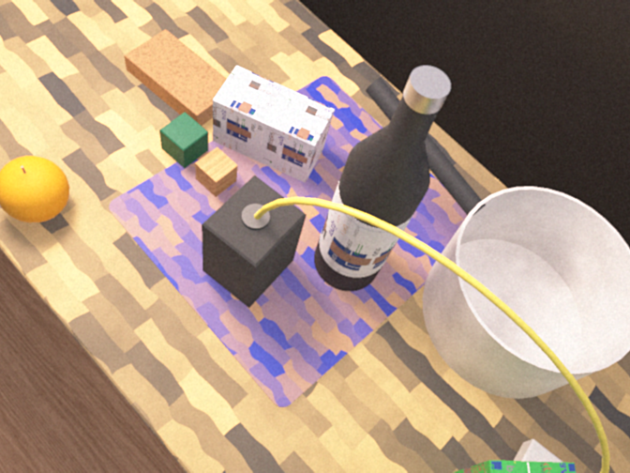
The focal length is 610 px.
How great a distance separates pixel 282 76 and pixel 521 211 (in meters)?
0.354

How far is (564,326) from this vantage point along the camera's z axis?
0.693 metres

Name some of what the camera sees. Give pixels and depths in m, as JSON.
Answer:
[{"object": "bottle", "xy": [381, 186], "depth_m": 0.501}, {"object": "block", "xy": [184, 140], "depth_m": 0.688}, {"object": "box", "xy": [176, 75], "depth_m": 0.744}]

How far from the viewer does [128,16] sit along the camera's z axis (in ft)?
2.660

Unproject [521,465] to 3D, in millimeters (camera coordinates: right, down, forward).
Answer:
(144, 159, 420)

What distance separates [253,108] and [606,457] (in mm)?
484

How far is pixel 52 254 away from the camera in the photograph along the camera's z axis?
2.122ft

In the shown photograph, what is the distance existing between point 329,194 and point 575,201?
0.276 meters

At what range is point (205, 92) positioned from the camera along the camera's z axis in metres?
0.739

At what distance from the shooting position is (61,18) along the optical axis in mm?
792

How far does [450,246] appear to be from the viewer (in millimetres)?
621

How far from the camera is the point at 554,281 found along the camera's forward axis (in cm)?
71.9

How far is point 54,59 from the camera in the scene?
0.761 metres

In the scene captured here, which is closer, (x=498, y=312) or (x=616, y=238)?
(x=616, y=238)

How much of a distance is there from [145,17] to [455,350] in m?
0.580

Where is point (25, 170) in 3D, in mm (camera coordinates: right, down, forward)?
(-285, -65, 616)
